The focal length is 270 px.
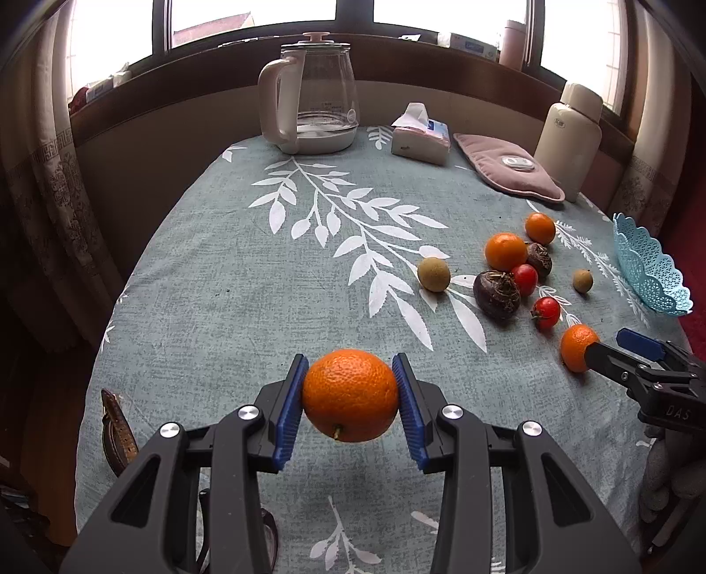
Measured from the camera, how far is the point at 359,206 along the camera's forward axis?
281mm

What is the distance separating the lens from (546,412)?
0.138 metres

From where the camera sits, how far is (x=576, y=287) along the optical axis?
221 millimetres

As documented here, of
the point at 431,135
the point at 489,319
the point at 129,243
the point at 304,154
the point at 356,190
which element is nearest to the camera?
the point at 489,319

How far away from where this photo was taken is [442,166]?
1.268 feet

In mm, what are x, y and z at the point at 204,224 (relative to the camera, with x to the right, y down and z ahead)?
(-148, -69, 241)

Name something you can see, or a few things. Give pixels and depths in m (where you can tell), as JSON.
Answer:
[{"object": "glass kettle", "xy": [313, 93]}, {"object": "brown strap", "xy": [116, 431]}, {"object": "cream thermos", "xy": [572, 137]}, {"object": "tissue pack", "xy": [422, 135], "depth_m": 0.364}]

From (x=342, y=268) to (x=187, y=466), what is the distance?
183 millimetres

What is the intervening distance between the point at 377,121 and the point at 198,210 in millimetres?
467

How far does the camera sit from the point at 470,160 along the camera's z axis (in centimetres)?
39.6

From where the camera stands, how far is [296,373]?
0.330 ft

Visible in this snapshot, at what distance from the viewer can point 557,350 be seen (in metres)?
0.177

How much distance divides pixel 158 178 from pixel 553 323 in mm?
831

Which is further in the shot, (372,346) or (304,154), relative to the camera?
(304,154)

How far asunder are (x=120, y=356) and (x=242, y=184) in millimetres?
239

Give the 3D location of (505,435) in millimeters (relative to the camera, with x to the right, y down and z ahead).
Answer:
(49, 46, 67)

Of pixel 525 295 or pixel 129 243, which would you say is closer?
pixel 525 295

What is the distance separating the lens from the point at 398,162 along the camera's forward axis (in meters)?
0.366
